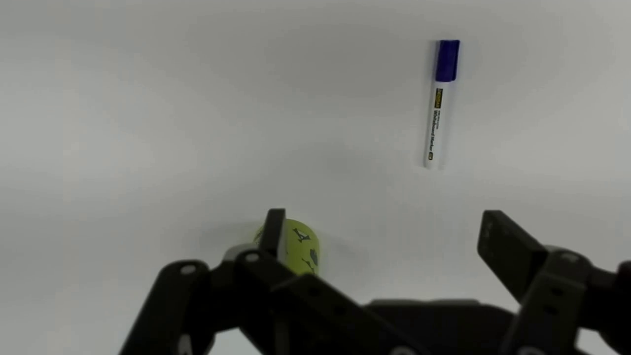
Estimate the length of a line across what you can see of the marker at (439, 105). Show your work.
Actual span ~ 13.4 cm
Opposite edges: (430, 168), (450, 40)
Span in the image = sqrt((450 - 430)**2 + (168 - 40)**2) = 130 px
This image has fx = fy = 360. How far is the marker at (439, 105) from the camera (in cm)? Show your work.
Depth = focal length * actual span / span in the image = 360 * 13.4 / 130 = 37.1 cm
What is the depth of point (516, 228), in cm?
13.7
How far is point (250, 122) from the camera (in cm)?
38.9
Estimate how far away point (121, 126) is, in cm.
39.6
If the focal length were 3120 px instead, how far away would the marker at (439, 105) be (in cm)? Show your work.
Depth = focal length * actual span / span in the image = 3120 * 13.4 / 130 = 321.6 cm
